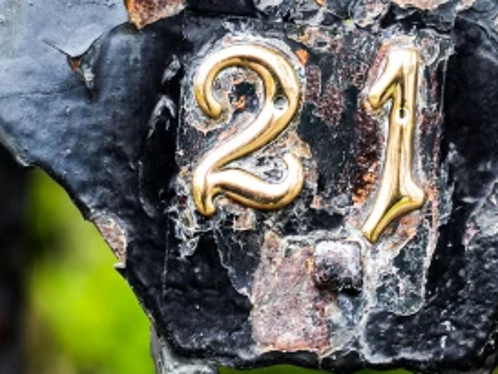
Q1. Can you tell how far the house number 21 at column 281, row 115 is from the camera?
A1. 52.0 cm

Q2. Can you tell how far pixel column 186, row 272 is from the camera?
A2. 52.6 cm

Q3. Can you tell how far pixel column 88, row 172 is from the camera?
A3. 52.7 cm

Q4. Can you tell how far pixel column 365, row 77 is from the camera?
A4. 52.3 cm

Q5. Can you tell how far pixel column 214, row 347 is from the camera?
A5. 52.6 cm

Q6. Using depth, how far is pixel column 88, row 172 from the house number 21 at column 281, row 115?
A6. 5.3 cm

